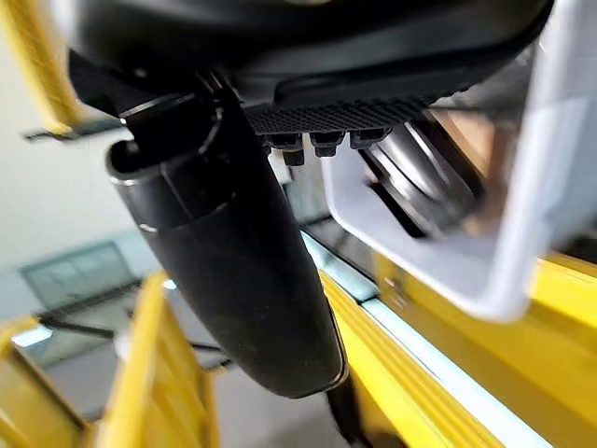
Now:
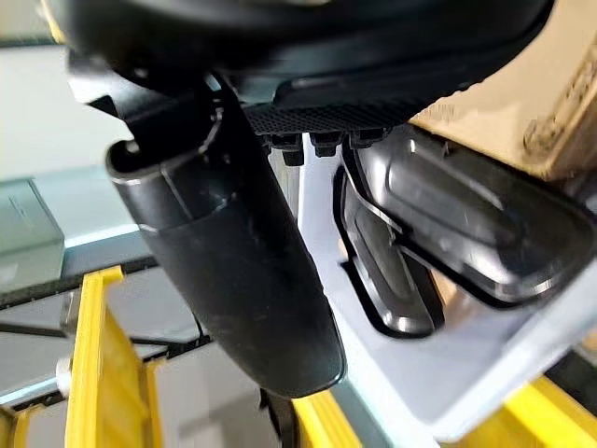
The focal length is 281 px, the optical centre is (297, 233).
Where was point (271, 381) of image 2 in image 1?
on the gripper
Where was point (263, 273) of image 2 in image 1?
on the gripper
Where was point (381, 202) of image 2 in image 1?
hidden
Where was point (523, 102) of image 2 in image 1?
out of view
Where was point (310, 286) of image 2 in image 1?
on the gripper
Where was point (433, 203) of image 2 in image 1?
hidden
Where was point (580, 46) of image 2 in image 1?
out of view
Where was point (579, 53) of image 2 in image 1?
out of view
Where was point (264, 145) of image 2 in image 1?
on the gripper
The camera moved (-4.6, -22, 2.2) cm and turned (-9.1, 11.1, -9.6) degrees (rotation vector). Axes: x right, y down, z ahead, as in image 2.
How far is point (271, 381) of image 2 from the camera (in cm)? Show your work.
Match in image 1: it moves with the camera, so can't triangulate
Depth by eye ≈ 9.4 cm
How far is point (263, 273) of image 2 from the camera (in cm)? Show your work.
Match in image 1: it moves with the camera, so can't triangulate
Depth by eye ≈ 6.7 cm
